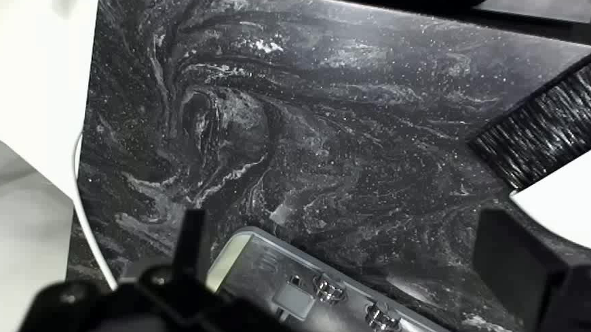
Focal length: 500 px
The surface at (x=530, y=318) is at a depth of 0.136m.
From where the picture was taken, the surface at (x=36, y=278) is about 0.862m away.
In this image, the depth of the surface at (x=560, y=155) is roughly 0.479m.
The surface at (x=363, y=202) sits 0.522m from the camera.
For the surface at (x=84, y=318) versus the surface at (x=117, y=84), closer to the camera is the surface at (x=84, y=318).
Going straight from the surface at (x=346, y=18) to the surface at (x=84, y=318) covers 0.440m.
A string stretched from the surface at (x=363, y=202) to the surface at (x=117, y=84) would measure 0.290m.
